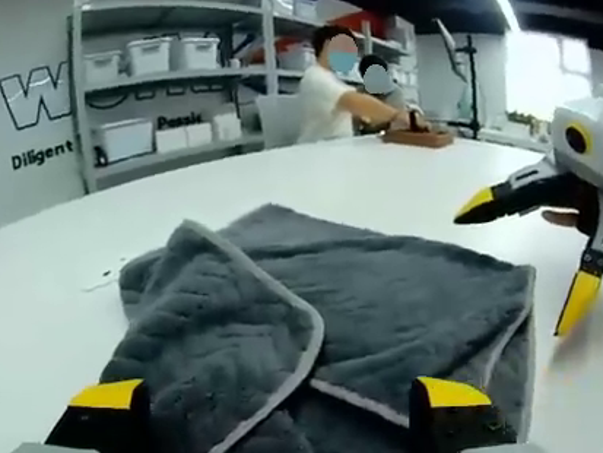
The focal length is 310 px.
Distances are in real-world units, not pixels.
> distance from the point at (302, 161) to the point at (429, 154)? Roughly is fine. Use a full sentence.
A string stretched from the point at (302, 161) to the point at (429, 154) would measure 474 mm.
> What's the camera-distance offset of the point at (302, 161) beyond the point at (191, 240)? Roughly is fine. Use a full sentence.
Along the optical axis, the point at (302, 161) lies beyond the point at (191, 240) by 653 mm.
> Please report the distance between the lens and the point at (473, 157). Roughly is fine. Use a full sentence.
The distance between the lens and the point at (473, 157) is 960 mm.
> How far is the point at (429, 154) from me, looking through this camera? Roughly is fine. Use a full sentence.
From the lens, the point at (429, 154) is about 1008 mm away.
